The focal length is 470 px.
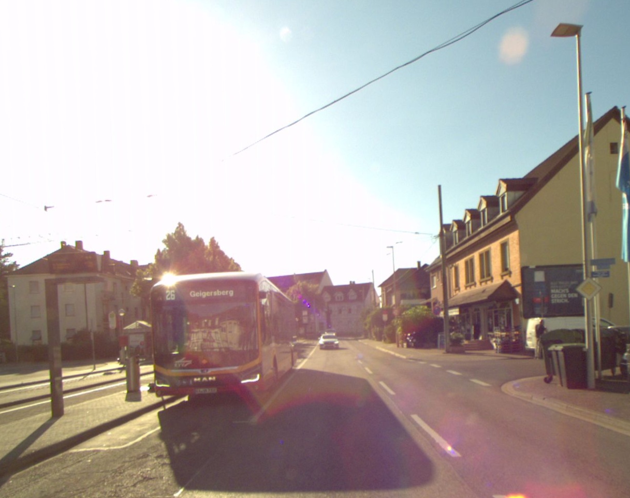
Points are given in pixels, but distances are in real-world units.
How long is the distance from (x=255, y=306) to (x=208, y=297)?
112 cm

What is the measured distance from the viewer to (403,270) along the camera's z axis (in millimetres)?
78178

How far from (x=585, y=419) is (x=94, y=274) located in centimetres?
976

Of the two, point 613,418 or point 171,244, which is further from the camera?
point 171,244

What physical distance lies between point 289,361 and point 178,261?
38096 mm

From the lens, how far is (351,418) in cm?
878

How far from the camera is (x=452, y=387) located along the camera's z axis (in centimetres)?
1284

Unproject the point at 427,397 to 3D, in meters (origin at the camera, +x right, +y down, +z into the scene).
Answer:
(2.83, 3.65, 11.09)

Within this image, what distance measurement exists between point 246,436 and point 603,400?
24.0ft

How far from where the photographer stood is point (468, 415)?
8.56m

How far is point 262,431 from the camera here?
797 cm

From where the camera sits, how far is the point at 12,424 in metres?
10.3

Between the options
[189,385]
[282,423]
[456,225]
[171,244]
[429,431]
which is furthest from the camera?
[171,244]

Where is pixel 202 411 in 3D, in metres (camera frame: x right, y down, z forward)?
(-2.59, 3.74, 10.57)

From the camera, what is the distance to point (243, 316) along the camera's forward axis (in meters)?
10.9

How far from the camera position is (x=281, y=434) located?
25.1 feet

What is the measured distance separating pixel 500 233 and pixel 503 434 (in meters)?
23.1

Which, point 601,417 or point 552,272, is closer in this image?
point 601,417

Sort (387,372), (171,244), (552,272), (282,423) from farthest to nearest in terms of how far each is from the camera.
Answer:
(171,244)
(552,272)
(387,372)
(282,423)

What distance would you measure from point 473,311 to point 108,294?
45364 millimetres

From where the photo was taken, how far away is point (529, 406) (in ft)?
31.6

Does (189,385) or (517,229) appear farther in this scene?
(517,229)

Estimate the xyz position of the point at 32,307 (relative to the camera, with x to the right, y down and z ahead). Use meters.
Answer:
(-32.84, 7.11, 56.76)
